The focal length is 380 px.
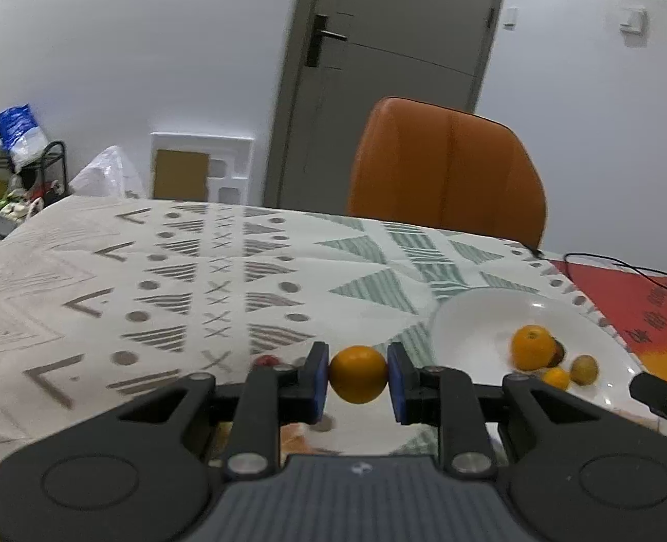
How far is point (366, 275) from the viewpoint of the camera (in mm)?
381

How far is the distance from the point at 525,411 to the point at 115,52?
1.827 m

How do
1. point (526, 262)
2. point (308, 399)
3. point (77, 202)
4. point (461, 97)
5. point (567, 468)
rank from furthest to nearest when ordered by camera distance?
point (461, 97), point (526, 262), point (77, 202), point (308, 399), point (567, 468)

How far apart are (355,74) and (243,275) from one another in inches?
56.20

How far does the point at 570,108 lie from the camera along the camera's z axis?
3.311 feet

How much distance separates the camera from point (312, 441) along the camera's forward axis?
0.212 m

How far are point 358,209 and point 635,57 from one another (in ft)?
3.106

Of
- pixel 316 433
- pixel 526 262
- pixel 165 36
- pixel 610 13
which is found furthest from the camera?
pixel 165 36

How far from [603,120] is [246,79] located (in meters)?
1.349

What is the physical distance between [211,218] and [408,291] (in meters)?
0.241

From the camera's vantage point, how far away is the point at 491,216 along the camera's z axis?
2.635ft

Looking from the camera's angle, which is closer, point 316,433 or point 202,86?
point 316,433

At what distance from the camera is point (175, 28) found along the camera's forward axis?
1262 mm

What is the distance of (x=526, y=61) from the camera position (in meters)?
1.213

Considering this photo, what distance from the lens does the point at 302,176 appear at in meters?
1.693

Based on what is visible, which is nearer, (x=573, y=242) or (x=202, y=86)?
(x=573, y=242)

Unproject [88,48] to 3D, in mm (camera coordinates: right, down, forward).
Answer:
(-1108, -961, 1212)

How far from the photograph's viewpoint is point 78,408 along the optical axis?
187mm

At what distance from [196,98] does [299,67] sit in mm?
457

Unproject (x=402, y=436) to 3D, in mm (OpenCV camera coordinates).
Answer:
(42, 105, 223)

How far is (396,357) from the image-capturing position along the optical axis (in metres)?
0.125

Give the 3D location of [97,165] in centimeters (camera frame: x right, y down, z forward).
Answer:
(-97.4, -42.1, 131.0)

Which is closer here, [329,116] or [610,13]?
[610,13]
